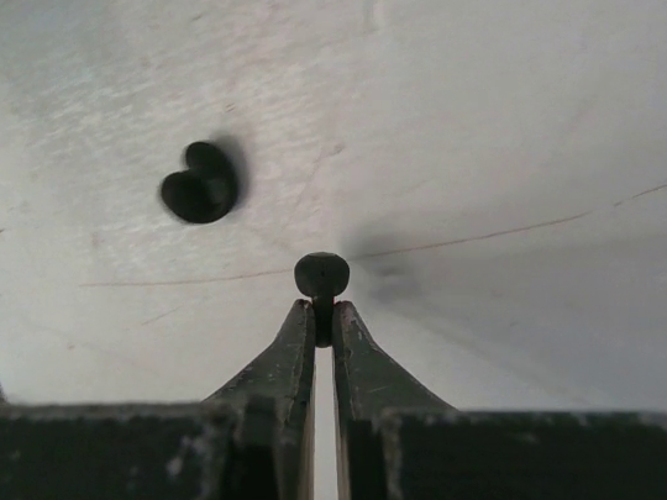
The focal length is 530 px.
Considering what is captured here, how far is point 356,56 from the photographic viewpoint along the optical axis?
0.140m

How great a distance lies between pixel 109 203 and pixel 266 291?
0.228ft

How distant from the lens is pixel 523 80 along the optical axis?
126mm

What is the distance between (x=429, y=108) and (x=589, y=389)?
0.090 metres

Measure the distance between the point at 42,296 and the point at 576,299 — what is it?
0.216 metres

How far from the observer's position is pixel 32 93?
0.625 feet

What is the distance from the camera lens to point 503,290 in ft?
0.485

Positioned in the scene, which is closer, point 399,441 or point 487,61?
point 399,441

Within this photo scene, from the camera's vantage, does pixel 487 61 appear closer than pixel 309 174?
Yes

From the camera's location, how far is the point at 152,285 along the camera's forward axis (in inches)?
7.99

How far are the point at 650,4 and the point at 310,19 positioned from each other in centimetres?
7.9

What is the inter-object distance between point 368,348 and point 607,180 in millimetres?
72

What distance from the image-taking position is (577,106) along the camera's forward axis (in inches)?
4.87

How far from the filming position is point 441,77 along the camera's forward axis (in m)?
0.133

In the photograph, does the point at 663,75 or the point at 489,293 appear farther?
the point at 489,293

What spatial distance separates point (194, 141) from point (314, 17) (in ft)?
0.185

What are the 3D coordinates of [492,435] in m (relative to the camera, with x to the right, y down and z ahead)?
(0.010, 0.012, 0.034)

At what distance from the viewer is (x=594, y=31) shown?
11.7 cm

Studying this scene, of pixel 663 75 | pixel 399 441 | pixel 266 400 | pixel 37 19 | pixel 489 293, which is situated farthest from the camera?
pixel 37 19

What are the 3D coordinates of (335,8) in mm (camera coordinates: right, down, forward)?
(0, -63, 137)

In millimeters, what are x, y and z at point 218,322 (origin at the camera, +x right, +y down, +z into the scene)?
(-43, 27, 196)

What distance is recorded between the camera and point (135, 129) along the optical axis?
6.99 inches

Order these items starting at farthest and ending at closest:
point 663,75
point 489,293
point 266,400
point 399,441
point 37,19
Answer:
point 37,19 > point 489,293 > point 663,75 > point 266,400 > point 399,441
